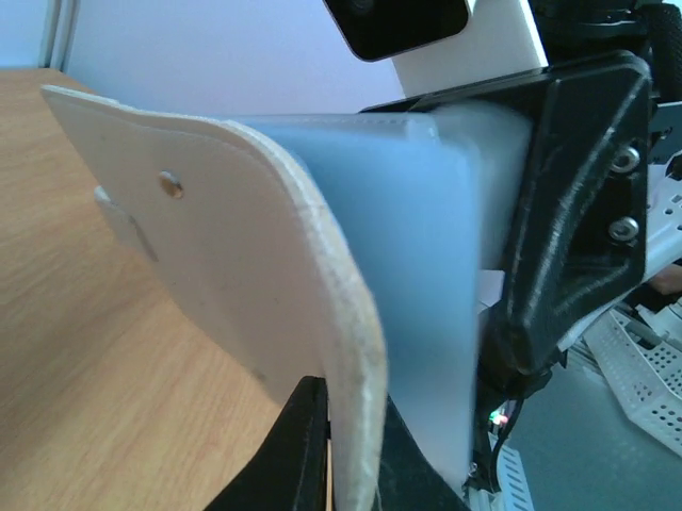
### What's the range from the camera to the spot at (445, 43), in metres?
0.139 metres.

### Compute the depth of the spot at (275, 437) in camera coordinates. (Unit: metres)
0.064 metres.

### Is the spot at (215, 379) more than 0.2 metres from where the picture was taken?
Yes.

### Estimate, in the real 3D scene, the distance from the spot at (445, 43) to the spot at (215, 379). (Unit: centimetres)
32.0 centimetres.

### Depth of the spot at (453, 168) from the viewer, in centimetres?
8.8 centimetres.

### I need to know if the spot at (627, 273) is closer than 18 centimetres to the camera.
Yes.

